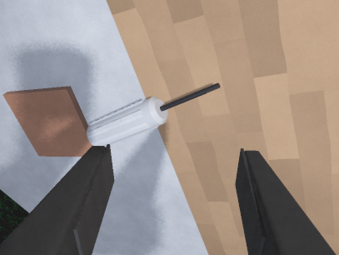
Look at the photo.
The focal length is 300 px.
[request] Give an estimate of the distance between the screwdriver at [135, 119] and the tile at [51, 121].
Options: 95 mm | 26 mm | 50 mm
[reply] 95 mm
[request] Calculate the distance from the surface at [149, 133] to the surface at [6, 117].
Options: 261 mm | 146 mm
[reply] 146 mm
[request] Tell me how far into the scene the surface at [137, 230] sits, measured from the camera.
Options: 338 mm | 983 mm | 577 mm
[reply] 338 mm
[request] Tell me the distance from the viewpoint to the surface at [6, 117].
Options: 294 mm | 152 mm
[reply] 294 mm
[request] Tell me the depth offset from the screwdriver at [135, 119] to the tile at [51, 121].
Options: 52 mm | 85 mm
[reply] 52 mm
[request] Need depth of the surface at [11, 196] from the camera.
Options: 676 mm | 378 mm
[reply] 378 mm
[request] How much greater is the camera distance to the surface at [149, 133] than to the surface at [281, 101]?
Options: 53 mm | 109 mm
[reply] 53 mm
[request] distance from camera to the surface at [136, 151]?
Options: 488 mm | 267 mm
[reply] 267 mm
